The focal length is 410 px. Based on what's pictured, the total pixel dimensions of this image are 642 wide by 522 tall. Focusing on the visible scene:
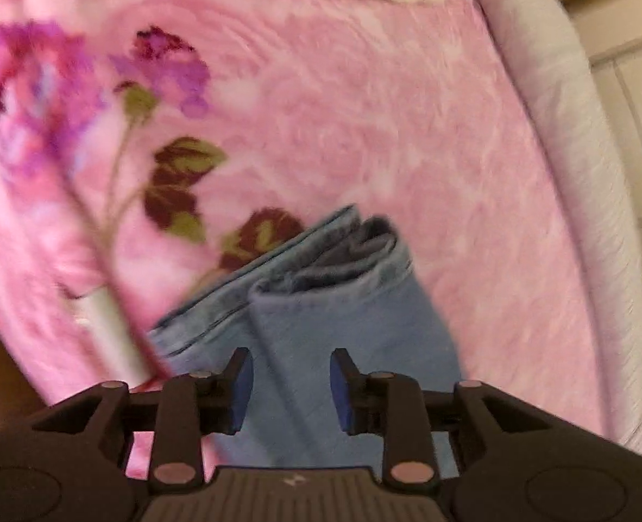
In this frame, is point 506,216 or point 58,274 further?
point 506,216

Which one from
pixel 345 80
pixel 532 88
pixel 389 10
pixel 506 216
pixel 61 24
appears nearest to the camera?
pixel 61 24

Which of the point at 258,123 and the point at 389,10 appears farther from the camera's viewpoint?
the point at 389,10

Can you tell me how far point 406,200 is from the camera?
0.349m

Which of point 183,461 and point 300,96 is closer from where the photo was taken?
point 183,461

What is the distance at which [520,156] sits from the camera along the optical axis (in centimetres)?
58.6

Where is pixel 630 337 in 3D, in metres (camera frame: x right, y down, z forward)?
(0.707, 0.165, 0.732)

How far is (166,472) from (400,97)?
0.390 m

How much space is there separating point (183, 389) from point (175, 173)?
0.476 ft

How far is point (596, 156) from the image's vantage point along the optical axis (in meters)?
0.642

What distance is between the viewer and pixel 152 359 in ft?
0.637

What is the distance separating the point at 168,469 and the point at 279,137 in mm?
234

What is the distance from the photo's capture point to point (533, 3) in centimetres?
57.0

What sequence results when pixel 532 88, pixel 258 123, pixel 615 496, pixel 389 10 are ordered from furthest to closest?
pixel 532 88 > pixel 389 10 > pixel 258 123 > pixel 615 496

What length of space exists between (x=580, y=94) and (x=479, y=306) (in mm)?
530

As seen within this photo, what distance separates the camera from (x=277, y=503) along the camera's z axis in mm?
55

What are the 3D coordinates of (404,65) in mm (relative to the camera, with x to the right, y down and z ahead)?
(90, -209, 400)

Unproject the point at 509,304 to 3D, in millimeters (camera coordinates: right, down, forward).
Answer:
(229, 51, 461)

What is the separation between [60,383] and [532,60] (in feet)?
2.700

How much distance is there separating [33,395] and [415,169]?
616 mm

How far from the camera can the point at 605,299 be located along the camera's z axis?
722mm

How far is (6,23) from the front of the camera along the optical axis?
0.150 metres

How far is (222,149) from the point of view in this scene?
0.231 meters
